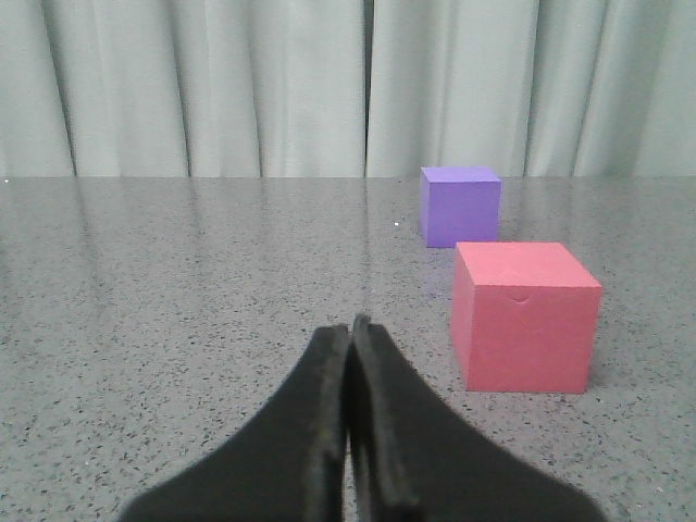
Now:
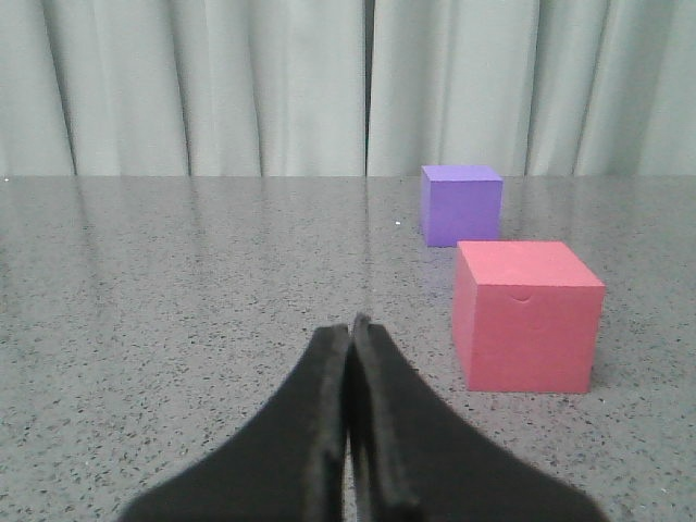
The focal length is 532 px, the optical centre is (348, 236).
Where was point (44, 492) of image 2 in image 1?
[44, 491]
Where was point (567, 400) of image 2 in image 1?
[564, 400]
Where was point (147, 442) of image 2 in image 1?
[147, 442]
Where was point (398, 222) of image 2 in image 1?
[397, 223]
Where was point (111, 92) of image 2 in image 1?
[111, 94]
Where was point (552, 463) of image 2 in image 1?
[550, 463]
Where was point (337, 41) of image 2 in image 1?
[336, 43]
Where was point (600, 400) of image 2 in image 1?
[598, 400]
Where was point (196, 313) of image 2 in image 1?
[195, 314]
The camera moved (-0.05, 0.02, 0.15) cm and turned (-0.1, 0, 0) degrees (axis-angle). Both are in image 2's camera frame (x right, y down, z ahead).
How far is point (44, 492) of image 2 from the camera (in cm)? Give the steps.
In image 1: (44, 491)
Lens distortion: small
Corrected for the turn = (44, 491) rotated by (0.1, 0, 0) degrees = (44, 490)
Shift in y = 490 - 492 = -2 px, too small to triangulate
Depth by eye: about 21.7 cm
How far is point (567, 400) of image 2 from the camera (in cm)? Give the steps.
In image 1: (564, 400)
Lens distortion: small
Corrected for the turn = (564, 400) rotated by (0.1, 0, 0) degrees = (564, 399)
Shift in x = 564 - 567 = -3 px, too small to triangulate
Depth by eye: about 26.7 cm
